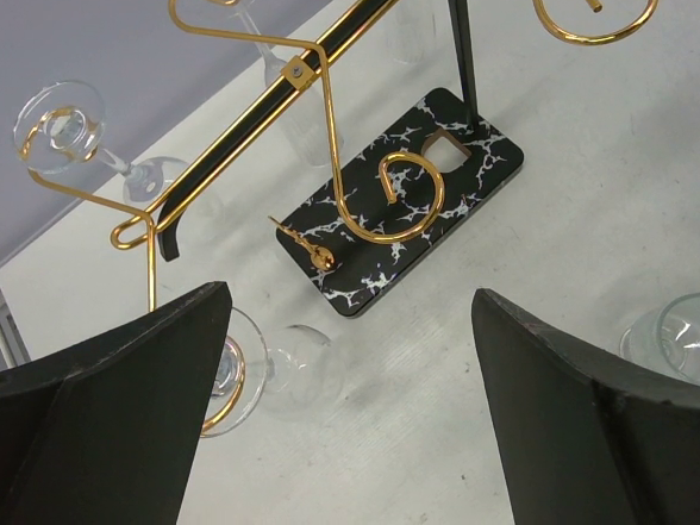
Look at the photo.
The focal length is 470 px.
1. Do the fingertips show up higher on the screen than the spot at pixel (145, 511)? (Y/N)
Y
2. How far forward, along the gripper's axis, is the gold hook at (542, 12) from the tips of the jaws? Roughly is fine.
17 cm
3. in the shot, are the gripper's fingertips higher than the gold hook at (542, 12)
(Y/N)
N
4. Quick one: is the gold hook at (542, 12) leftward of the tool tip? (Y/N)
N
